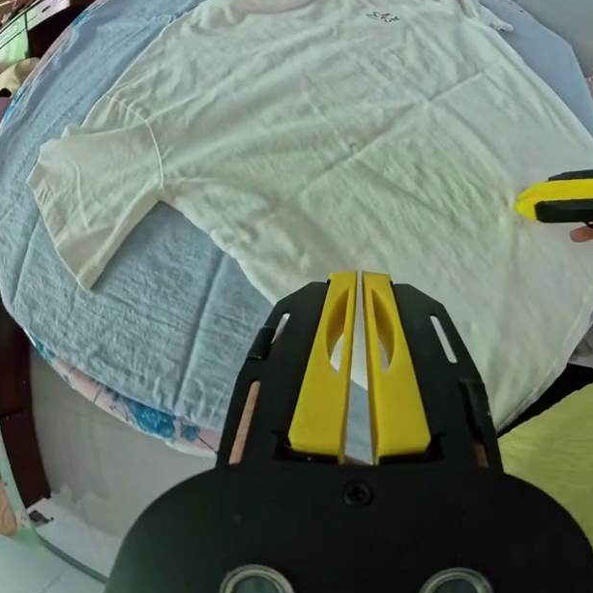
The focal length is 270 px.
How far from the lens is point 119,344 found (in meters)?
0.278

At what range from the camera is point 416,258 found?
27.6 centimetres

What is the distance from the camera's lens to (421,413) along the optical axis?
0.207 ft

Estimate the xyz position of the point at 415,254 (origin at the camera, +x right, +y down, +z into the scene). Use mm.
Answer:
(129, -46, 277)

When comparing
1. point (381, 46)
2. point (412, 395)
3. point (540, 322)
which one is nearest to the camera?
point (412, 395)

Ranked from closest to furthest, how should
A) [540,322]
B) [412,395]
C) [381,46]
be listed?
1. [412,395]
2. [540,322]
3. [381,46]

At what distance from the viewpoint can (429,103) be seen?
0.975 ft

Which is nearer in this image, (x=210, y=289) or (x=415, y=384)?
(x=415, y=384)

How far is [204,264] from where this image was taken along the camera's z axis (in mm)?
285

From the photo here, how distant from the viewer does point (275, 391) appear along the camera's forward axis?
75mm

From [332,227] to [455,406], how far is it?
24.3 cm

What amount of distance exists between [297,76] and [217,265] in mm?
279

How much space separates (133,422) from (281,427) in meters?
0.295

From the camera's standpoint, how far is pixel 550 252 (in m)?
0.271

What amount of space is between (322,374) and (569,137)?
2.076ft

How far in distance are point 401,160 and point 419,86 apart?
0.502 ft

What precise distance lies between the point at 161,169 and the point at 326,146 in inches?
7.85

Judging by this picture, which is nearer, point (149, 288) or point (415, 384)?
point (415, 384)

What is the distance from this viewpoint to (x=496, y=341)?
0.262 meters

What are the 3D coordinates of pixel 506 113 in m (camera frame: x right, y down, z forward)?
(0.332, -0.306, 0.294)

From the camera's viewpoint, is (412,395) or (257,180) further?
(257,180)

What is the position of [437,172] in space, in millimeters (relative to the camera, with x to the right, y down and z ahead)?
(171, -156, 286)

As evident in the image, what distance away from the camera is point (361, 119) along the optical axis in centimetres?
29.5
